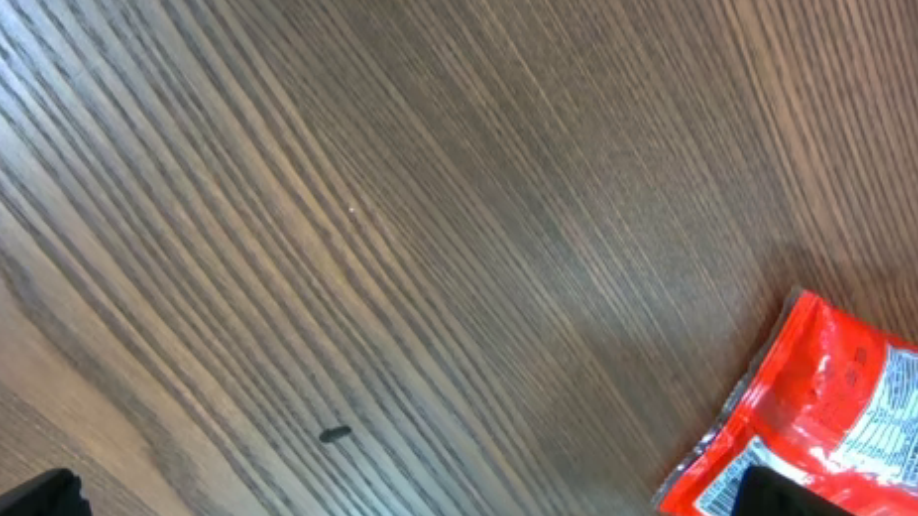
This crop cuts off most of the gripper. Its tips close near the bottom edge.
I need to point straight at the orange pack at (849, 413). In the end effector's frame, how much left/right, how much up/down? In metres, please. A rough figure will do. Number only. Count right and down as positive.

+0.16, +0.08

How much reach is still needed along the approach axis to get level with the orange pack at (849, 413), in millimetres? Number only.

121

